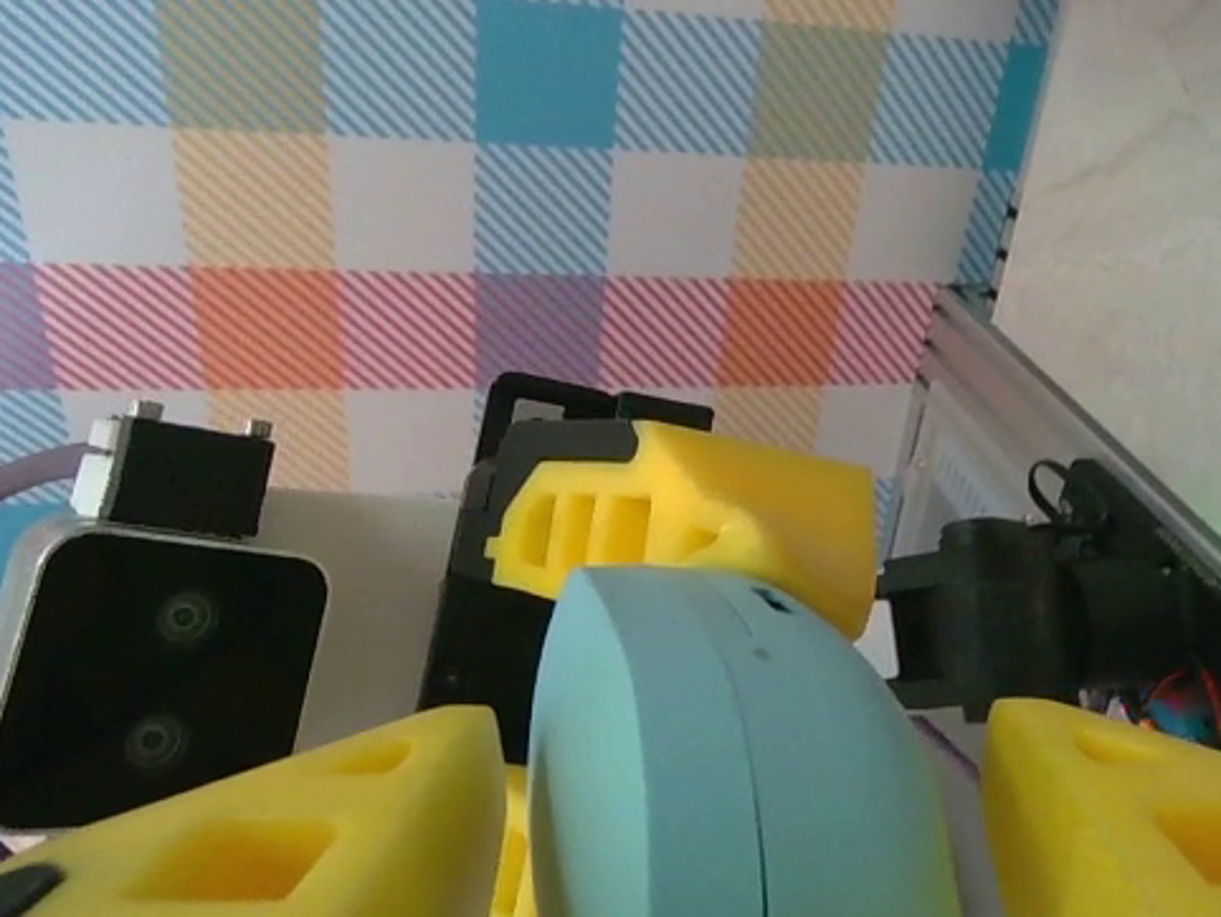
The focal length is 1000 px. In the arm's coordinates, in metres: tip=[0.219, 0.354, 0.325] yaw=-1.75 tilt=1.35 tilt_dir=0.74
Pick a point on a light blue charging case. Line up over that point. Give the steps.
Light blue charging case: pixel (738, 811)
Where the gripper would land: (738, 753)
Offset right in the image ≈ 0.025 m
Offset up in the image ≈ 0.001 m
Image right, in the arm's axes = (cos(yaw), sin(yaw)) = (cos(-1.75), sin(-1.75)) = (-0.178, -0.984)
Image up, in the arm's axes = (-sin(yaw), cos(yaw)) = (0.984, -0.178)
Move = offset right · image right + offset up · image up = 0.025 · (-0.178, -0.984) + 0.001 · (0.984, -0.178) = (-0.003, -0.025) m
Target = tip + move = (0.219, 0.354) + (-0.003, -0.025) = (0.216, 0.329) m
Length of the move = √((-0.003)² + (-0.025)²) = 0.025 m
Already lined up (within 0.02 m)? 0.025 ≥ 0.02, so no
